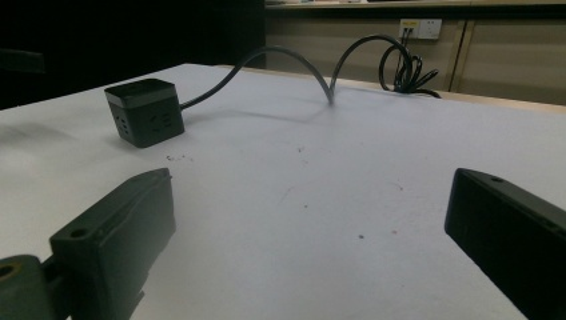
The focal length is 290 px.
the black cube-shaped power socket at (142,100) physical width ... 6.9 centimetres
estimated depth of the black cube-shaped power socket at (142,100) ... 29.3 centimetres
